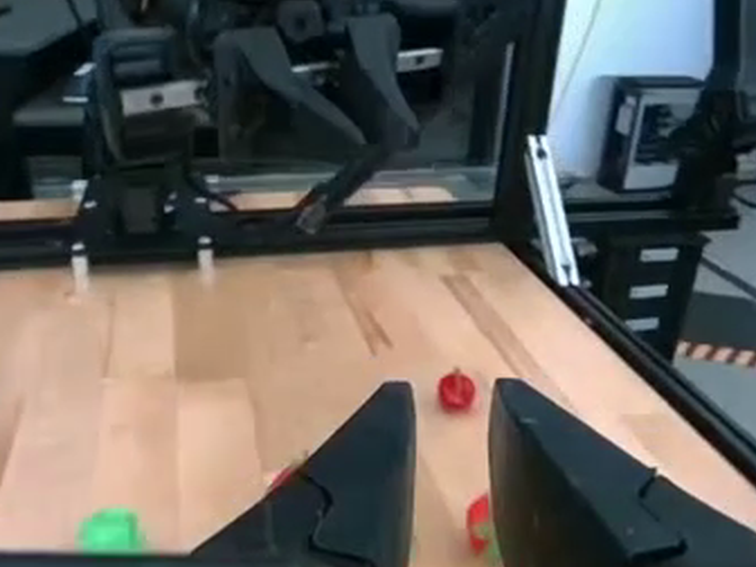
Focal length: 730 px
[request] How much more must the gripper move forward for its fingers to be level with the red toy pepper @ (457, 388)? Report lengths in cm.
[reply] Around 33.3 centimeters forward.
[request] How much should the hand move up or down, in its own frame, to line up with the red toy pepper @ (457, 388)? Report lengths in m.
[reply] The gripper should go 0.171 meters down.
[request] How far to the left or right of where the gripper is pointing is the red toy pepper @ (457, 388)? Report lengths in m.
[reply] From here, 0.035 meters right.
